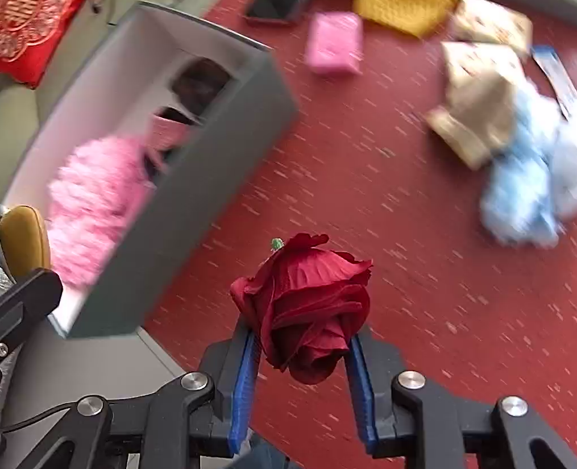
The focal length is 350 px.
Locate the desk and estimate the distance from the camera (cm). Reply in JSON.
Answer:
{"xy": [488, 294], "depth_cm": 24.6}

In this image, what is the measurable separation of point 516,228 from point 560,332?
110 mm

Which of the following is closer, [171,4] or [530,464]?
[530,464]

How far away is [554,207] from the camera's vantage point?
21.7cm

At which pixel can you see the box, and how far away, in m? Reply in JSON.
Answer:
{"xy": [195, 158], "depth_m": 0.249}

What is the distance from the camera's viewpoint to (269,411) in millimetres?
281

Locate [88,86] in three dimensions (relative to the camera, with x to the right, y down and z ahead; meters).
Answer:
(-0.225, -0.164, 0.320)

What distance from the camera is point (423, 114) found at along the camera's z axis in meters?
0.29

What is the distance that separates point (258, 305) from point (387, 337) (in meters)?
0.20

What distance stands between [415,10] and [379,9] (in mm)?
39

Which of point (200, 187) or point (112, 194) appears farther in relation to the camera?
point (112, 194)

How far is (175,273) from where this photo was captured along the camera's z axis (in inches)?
12.94

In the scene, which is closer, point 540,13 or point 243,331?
point 243,331

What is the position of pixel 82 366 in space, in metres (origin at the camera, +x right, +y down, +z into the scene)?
(-0.749, 0.483, 1.046)

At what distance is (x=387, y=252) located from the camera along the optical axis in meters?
0.28

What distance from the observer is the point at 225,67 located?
0.34 meters

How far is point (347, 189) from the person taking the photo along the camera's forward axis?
29.6cm

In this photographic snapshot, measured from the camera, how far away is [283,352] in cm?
9.6

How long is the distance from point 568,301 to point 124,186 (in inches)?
17.28
